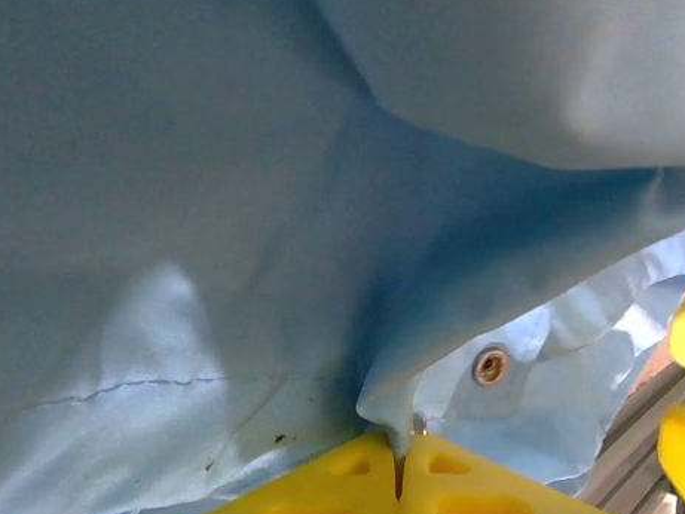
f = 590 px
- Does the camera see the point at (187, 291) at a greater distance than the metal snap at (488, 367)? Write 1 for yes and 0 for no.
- 0
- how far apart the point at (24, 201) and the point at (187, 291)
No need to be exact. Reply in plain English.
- About 3 centimeters apart.
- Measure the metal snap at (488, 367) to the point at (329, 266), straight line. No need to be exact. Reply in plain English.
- About 7 centimeters, straight-line.
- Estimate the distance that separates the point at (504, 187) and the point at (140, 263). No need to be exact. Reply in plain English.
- I'd say 7 centimeters.
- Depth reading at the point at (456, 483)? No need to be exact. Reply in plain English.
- The depth is 7 centimeters.
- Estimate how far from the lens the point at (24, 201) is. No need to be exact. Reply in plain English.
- Around 9 centimeters.
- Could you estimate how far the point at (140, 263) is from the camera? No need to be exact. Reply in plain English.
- The camera is 10 centimeters from the point at (140, 263).
